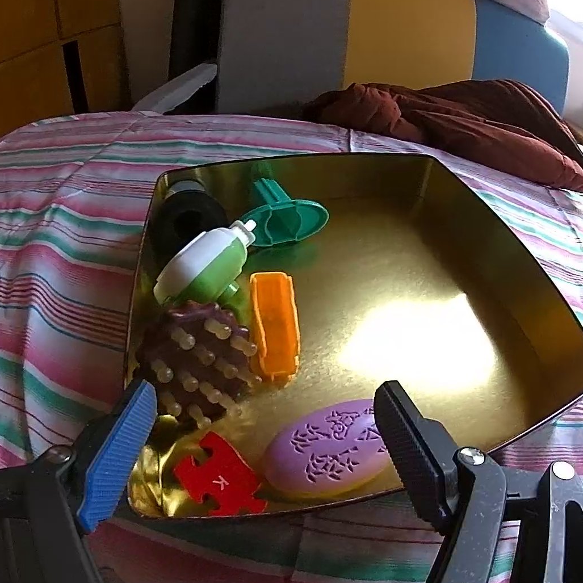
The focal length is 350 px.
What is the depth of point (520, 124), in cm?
48.7
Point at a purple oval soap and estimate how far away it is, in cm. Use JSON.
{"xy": [326, 457], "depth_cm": 14.9}
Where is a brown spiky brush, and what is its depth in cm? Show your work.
Location: (198, 369)
Edge pixels: (162, 311), (229, 407)
Size in the image = √((229 - 162)² + (407 - 311)²) = 117 px
Real size ≈ 5.9 cm
Distance = focal length × real size / size in the image = 350 × 5.9 / 117 = 17.6 cm
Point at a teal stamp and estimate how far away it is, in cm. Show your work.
Location: (289, 218)
Edge pixels: (266, 247), (292, 198)
Size in the image = √((292 - 266)² + (247 - 198)²) = 55 px
Real size ≈ 4.5 cm
Distance = focal length × real size / size in the image = 350 × 4.5 / 55 = 28.6 cm
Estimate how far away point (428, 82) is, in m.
0.800
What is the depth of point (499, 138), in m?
0.415
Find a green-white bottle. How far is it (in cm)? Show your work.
Location: (207, 267)
Edge pixels: (188, 243), (228, 286)
Size in the image = √((228 - 188)² + (286 - 243)²) = 59 px
Real size ≈ 3.6 cm
Distance = focal length × real size / size in the image = 350 × 3.6 / 59 = 21.4 cm
